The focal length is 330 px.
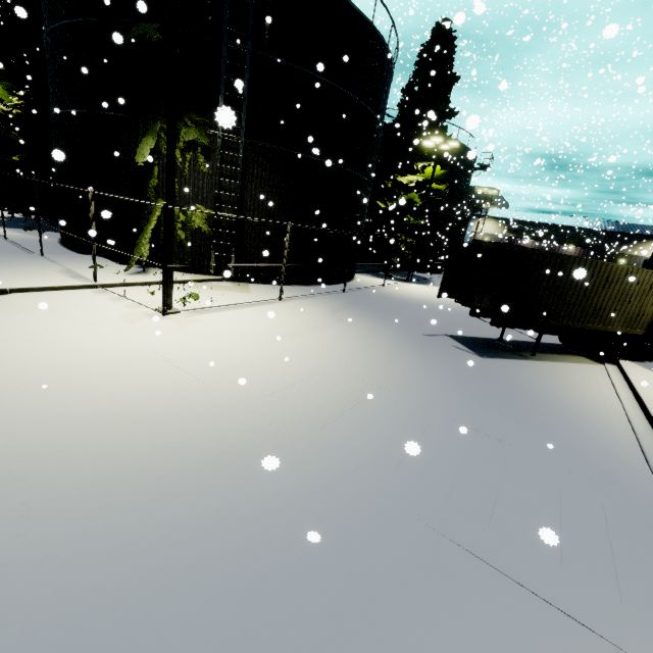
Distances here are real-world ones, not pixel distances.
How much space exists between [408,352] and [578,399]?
4.70m

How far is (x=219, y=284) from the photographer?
14.5m

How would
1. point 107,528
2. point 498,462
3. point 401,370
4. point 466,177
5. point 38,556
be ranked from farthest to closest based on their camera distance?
point 466,177
point 401,370
point 498,462
point 107,528
point 38,556

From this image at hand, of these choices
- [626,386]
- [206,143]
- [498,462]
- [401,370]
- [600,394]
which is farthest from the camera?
[206,143]

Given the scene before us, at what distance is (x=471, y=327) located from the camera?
15.1 metres

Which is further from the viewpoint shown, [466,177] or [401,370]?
[466,177]

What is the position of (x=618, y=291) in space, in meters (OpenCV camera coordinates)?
(10.44, -1.26, 11.66)

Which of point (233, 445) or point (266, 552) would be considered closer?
point (266, 552)

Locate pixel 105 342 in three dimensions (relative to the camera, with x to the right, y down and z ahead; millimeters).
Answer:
(-5159, 369, 7625)

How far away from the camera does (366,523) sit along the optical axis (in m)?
4.09

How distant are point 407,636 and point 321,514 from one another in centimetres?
144

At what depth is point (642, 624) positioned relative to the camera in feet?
11.3

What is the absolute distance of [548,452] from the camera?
6.29 m

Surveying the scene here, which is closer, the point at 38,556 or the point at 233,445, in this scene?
the point at 38,556

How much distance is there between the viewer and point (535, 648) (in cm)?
309

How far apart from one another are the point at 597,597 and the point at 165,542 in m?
4.82

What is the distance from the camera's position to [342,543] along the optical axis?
3.79 m

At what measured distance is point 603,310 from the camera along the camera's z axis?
1182 cm

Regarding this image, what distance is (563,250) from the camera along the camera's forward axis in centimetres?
5144

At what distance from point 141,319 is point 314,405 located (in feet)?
19.1

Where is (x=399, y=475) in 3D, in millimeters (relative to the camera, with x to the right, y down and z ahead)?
(1118, 2291, 5004)

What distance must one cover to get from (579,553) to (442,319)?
11988 millimetres

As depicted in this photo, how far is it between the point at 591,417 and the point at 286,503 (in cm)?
806
